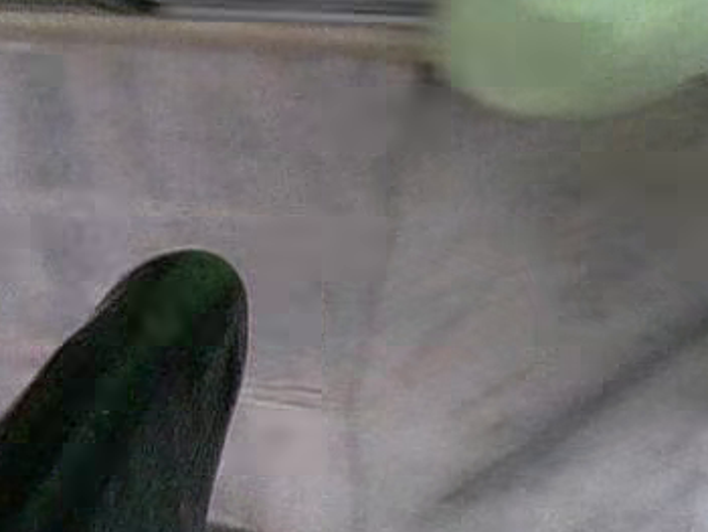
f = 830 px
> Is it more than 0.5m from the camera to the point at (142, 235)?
yes
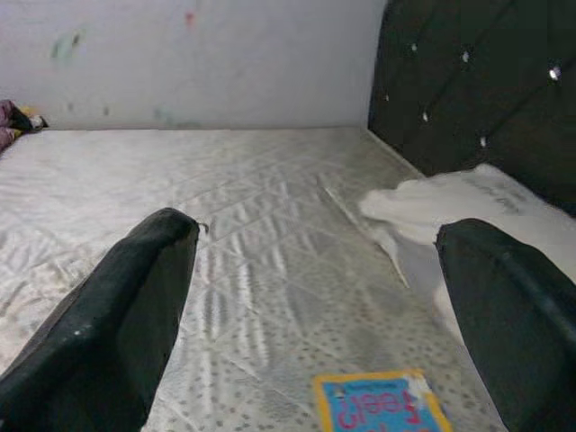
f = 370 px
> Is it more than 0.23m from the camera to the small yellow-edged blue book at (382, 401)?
yes
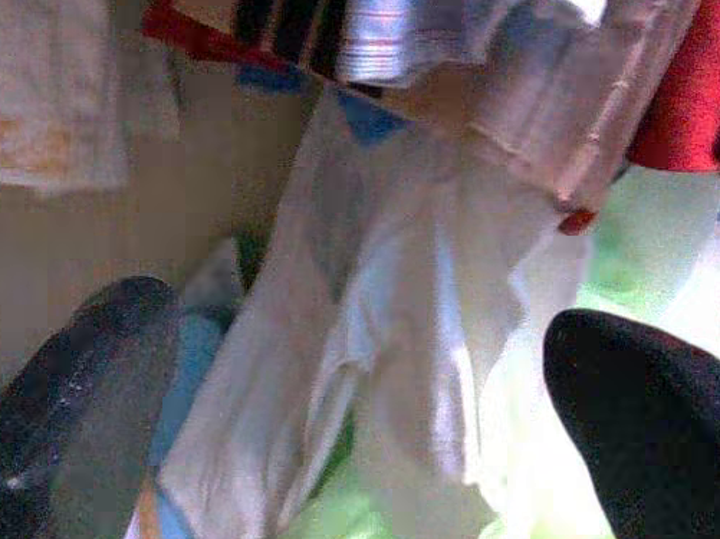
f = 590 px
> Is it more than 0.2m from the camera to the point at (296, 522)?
yes
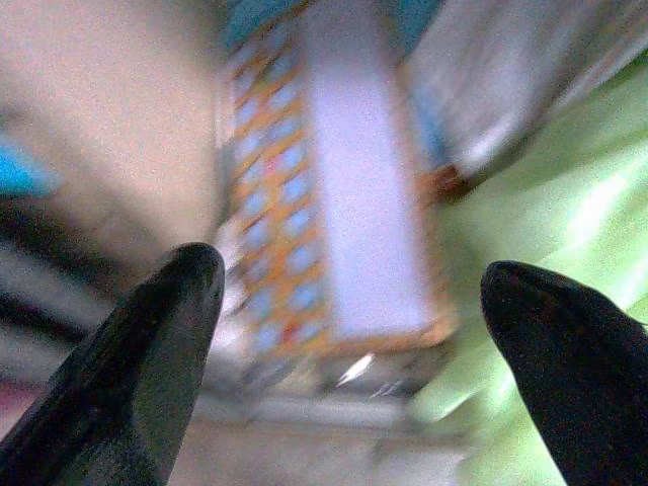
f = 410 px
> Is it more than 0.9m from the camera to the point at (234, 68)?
no
